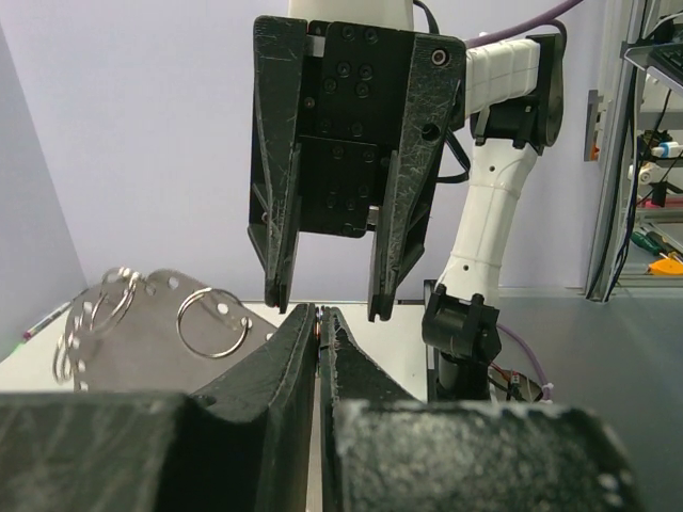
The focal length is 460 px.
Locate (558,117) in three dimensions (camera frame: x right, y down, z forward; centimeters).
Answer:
(24.3, -15.5, 52.0)

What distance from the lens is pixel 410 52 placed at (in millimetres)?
198

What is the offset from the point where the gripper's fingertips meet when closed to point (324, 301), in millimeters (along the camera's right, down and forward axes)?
(-26, 73, 781)

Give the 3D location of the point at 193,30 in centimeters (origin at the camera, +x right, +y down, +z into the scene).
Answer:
(-24.8, -37.9, 77.2)

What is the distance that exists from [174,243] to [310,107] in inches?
31.96

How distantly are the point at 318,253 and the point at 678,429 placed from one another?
607 mm

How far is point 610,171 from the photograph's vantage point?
0.730 m

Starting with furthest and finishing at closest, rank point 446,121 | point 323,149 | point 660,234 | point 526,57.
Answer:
point 660,234 > point 526,57 > point 323,149 > point 446,121

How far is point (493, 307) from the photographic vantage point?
1.769ft

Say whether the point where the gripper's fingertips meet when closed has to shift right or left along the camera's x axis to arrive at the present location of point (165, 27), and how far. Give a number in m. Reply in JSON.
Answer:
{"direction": "left", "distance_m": 0.290}

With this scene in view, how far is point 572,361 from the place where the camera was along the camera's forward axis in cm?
66.4

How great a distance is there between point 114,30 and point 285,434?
0.915 m

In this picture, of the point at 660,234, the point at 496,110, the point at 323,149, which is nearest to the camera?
the point at 323,149

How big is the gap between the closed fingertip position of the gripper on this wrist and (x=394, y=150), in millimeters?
84

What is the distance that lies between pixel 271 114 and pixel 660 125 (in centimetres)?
74.4

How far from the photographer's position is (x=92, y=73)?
82.7 cm

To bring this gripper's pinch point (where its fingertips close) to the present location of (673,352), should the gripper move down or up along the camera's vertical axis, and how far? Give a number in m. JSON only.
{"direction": "down", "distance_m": 0.121}

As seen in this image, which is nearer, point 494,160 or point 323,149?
point 323,149

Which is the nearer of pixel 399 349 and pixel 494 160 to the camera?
pixel 494 160

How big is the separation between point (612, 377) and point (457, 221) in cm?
34.8

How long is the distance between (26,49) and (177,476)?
3.417ft

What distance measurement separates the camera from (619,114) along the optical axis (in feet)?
2.298

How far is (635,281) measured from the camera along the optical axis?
0.861 metres

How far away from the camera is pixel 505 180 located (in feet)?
1.719

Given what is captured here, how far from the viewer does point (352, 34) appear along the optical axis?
0.651 ft

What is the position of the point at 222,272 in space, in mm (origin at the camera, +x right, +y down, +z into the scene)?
(-246, 35, 954)

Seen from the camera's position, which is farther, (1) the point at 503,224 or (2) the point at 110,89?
(2) the point at 110,89
